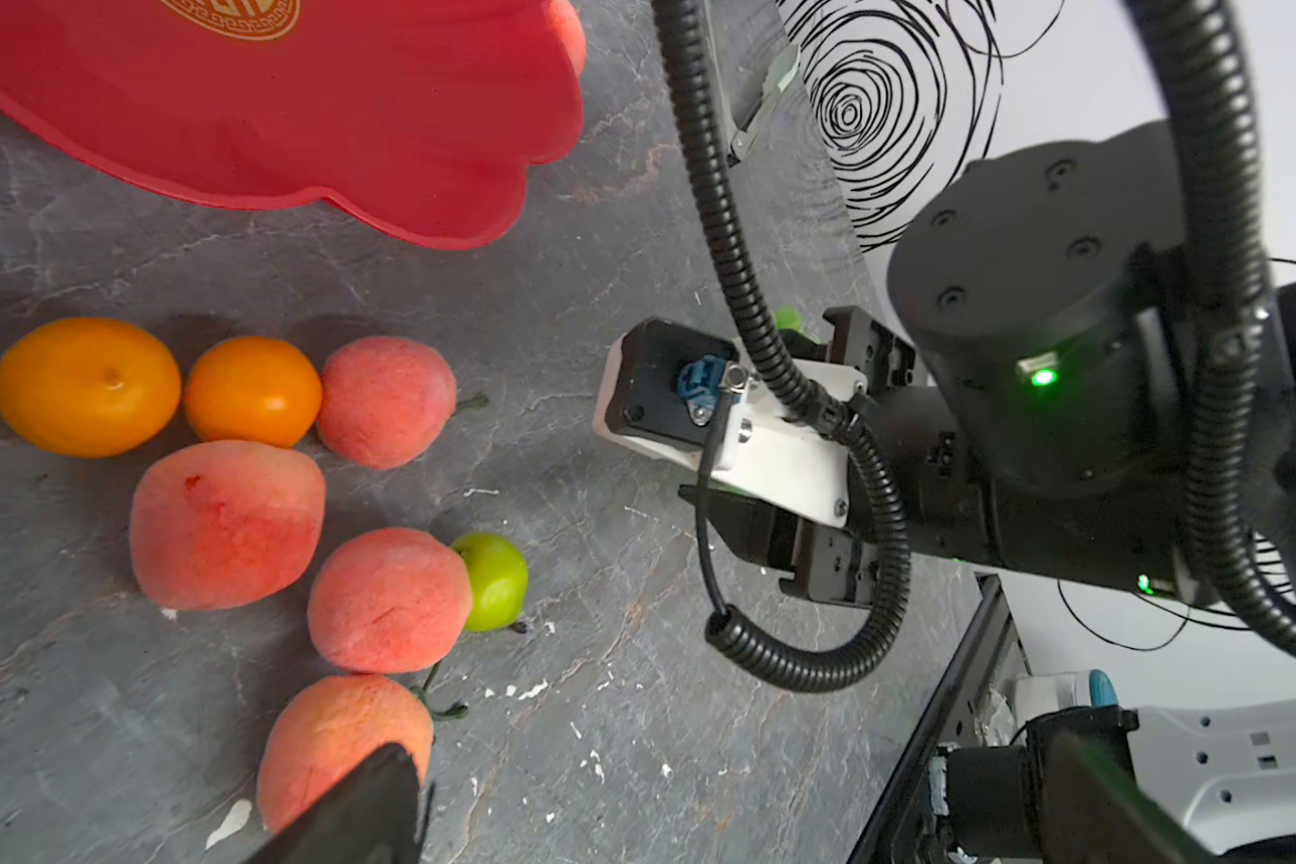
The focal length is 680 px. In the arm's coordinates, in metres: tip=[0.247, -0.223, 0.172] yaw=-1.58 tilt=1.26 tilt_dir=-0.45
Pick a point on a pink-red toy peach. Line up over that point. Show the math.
Pink-red toy peach: at (390, 379)
Where the gripper would land: (245, 804)
Gap right in the picture ≈ -0.010 m, after correcting for the viewing angle (in raw pixels, the point is right of the landing spot)
Gap up in the picture ≈ 0.107 m
Picture right, in the arm's axes = (cos(yaw), sin(yaw)) = (cos(-1.58), sin(-1.58)) = (-0.009, -1.000)
Picture up, in the arm's axes = (-sin(yaw), cos(yaw)) = (1.000, -0.009)
Move = gap right * picture right + gap up * picture up = -0.010 * (-0.009, -1.000) + 0.107 * (1.000, -0.009) = (0.107, 0.009) m
New position = tip + move = (0.247, -0.223) + (0.107, 0.009) = (0.354, -0.214) m
Length of the move = sqrt(0.107^2 + 0.009^2) = 0.107 m
Lined up before moving (within 0.02 m)? 0.107 >= 0.02, so no
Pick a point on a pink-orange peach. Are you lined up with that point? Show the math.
Pink-orange peach: at (229, 504)
Where the gripper would land: (245, 804)
Gap right in the picture ≈ -0.038 m
Gap up in the picture ≈ 0.058 m
Picture right, in the arm's axes = (cos(yaw), sin(yaw)) = (cos(-1.58), sin(-1.58)) = (-0.009, -1.000)
Picture up, in the arm's axes = (-sin(yaw), cos(yaw)) = (1.000, -0.009)
Move = gap right * picture right + gap up * picture up = -0.038 * (-0.009, -1.000) + 0.058 * (1.000, -0.009) = (0.058, 0.037) m
New position = tip + move = (0.247, -0.223) + (0.058, 0.037) = (0.305, -0.186) m
Length of the move = sqrt(0.058^2 + 0.037^2) = 0.069 m
Lined up (within 0.02 m)? 0.069 >= 0.02, so no
